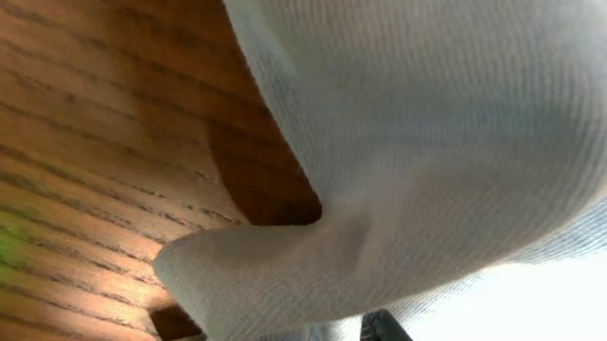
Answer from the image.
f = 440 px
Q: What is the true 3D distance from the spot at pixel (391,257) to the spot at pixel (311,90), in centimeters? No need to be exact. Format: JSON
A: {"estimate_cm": 3}
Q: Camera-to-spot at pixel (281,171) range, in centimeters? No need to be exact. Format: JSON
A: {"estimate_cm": 8}
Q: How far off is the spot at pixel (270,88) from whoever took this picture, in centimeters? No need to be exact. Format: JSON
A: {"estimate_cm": 7}
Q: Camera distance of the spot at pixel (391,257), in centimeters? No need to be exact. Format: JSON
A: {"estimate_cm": 7}
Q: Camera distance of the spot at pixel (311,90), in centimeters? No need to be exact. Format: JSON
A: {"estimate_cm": 7}
